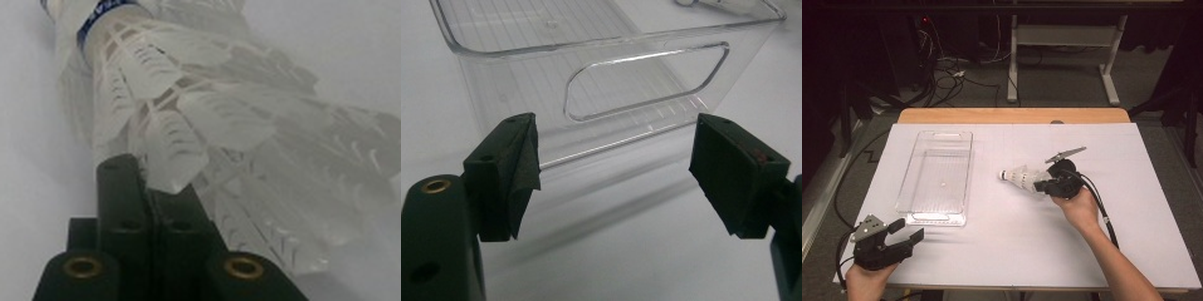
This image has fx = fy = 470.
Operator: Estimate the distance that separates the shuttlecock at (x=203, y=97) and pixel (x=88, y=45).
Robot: 4.8cm.
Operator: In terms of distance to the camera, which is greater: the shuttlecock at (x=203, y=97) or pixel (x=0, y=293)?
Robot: Pixel (x=0, y=293).
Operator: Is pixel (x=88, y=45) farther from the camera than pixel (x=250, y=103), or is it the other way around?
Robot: Pixel (x=88, y=45).
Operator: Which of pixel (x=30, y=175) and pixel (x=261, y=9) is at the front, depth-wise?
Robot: Pixel (x=30, y=175).
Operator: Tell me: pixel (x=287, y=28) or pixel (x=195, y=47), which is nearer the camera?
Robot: Pixel (x=195, y=47).
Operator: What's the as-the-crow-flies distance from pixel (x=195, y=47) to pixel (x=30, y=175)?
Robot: 7.3cm.
